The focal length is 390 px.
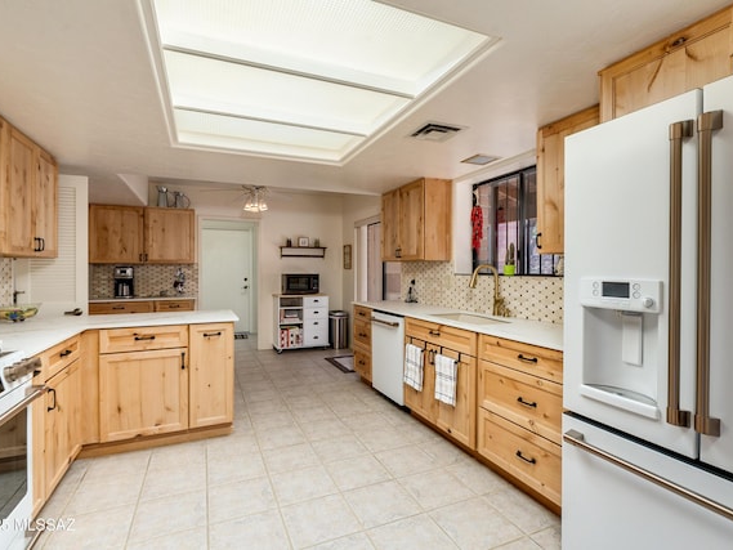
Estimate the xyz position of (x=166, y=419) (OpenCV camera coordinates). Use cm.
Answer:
(-139, 101, 278)

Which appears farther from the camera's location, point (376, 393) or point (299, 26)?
point (376, 393)

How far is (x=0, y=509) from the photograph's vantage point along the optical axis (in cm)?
145

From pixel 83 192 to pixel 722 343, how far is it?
416cm

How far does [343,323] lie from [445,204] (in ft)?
9.68

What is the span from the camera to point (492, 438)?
92.0 inches

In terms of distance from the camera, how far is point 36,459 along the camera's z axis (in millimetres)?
1867

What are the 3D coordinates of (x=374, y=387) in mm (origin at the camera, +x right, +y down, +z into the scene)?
(80, 1117, 3935)

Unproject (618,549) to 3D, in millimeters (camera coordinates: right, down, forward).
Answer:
(870, 945, 1341)

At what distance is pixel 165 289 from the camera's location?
575cm

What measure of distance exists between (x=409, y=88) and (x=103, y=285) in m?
5.21

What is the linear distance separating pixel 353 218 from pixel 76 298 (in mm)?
3762

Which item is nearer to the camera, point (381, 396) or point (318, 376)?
point (381, 396)

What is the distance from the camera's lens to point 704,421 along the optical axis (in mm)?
1087

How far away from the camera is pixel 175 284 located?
5.74 m

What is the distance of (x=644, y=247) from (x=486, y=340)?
1267 millimetres

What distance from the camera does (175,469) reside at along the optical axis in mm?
2476

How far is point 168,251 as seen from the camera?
5.45 metres

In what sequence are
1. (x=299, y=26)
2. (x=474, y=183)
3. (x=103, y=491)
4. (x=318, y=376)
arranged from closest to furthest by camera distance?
(x=299, y=26) → (x=103, y=491) → (x=474, y=183) → (x=318, y=376)

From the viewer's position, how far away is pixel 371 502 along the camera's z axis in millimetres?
2098

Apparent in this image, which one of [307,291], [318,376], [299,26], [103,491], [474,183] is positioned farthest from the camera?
[307,291]

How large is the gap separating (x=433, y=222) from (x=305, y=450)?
2298 millimetres

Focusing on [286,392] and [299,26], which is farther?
[286,392]
